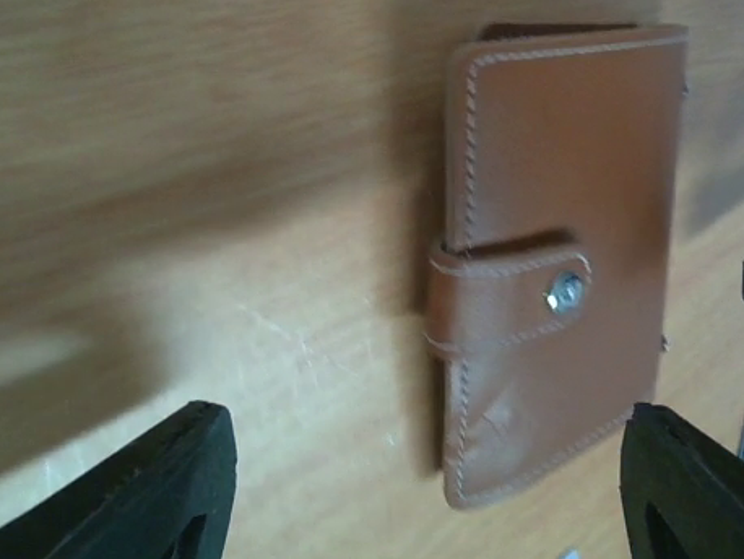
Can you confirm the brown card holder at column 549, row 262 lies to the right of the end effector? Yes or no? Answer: yes
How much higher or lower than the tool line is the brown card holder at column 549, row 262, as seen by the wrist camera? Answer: up 6 millimeters
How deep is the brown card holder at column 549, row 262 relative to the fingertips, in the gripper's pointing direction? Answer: 42 millimeters
